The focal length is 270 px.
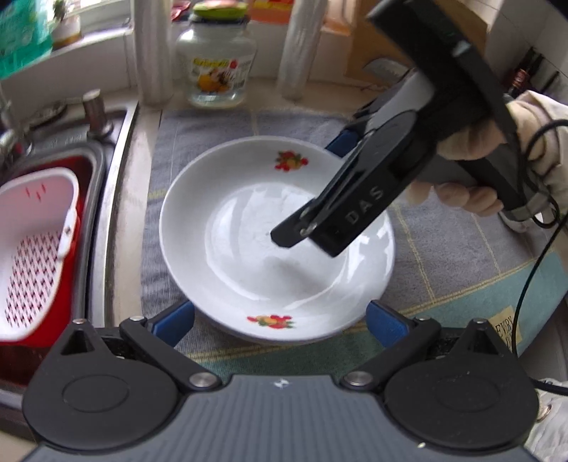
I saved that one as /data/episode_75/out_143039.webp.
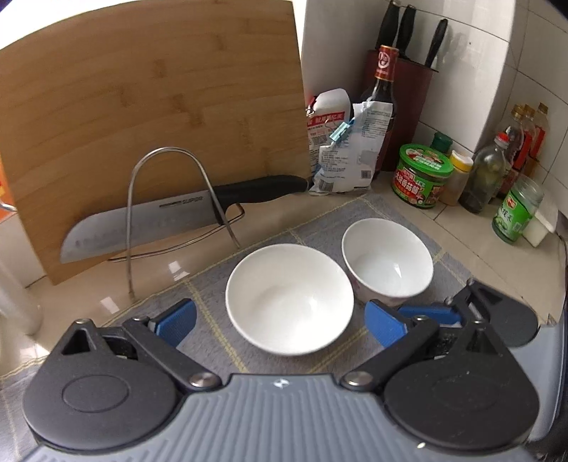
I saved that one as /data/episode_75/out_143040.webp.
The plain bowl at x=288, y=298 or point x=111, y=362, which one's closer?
point x=111, y=362
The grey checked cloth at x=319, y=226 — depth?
0.360 m
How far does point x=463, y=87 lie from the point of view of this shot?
0.348 m
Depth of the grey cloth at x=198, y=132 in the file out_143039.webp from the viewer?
0.295 m
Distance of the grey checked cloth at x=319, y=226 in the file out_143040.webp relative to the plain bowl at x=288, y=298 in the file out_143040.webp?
0.125 m
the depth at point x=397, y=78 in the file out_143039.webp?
0.364 m
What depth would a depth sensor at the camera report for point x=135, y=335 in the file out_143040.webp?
0.079 m
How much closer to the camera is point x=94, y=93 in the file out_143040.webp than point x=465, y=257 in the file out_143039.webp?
0.105 m
